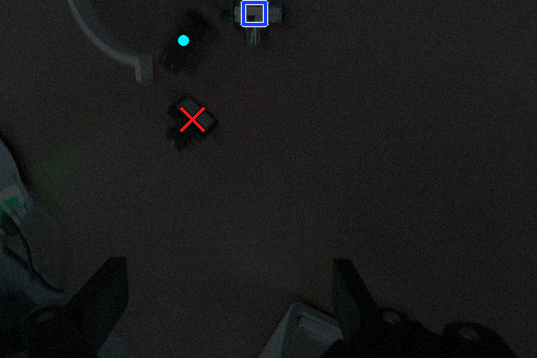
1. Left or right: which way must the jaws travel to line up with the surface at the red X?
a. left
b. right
a. left
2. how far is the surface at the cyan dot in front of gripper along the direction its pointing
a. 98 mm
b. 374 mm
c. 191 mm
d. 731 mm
c. 191 mm
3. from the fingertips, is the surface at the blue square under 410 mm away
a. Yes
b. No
a. Yes
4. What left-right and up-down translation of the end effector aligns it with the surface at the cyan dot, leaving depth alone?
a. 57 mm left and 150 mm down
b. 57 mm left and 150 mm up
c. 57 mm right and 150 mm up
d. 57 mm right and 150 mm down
b. 57 mm left and 150 mm up
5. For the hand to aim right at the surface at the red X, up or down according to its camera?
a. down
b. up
b. up
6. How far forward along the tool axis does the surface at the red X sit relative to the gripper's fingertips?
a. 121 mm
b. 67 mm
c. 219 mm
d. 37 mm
c. 219 mm
